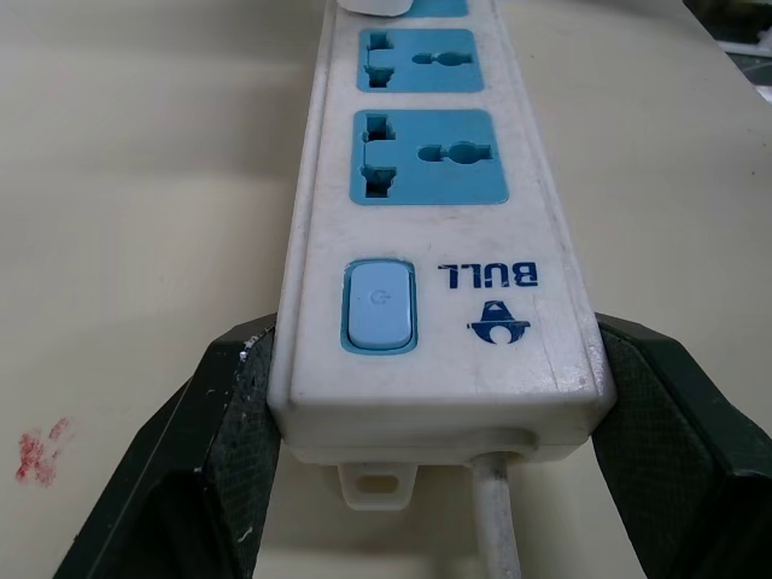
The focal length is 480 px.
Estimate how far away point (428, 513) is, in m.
0.082
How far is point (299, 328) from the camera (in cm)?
7.9
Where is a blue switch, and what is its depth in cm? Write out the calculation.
Location: (380, 305)
Edge pixels: (343, 306), (415, 306)
Span in the image = 415 - 343 = 72 px
Real span: about 1.2 cm
Depth = focal length * real span / span in the image = 480 * 1.2 / 72 = 8.0 cm
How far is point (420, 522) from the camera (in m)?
0.081
